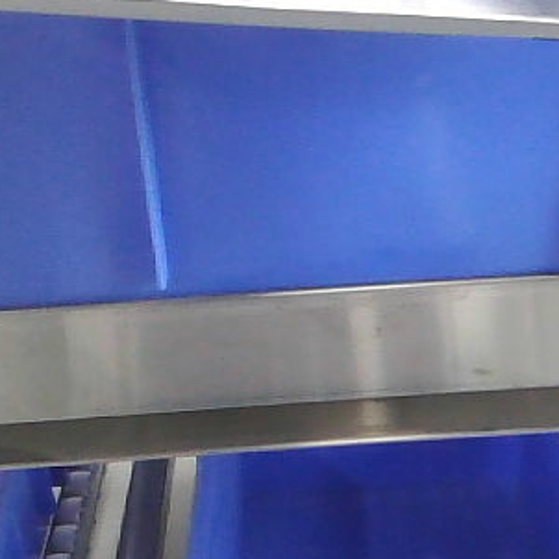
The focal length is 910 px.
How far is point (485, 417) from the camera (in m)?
0.475
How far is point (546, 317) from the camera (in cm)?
42.4
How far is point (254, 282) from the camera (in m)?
0.406
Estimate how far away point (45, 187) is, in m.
0.371
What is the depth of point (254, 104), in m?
0.356
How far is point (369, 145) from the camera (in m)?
0.368
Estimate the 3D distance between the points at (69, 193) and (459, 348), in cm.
19.0
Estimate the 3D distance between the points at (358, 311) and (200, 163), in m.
0.102
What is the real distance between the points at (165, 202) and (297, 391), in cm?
11.8
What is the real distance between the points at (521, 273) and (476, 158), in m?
0.067
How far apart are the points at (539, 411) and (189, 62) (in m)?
0.260
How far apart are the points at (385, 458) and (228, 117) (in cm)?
70.8
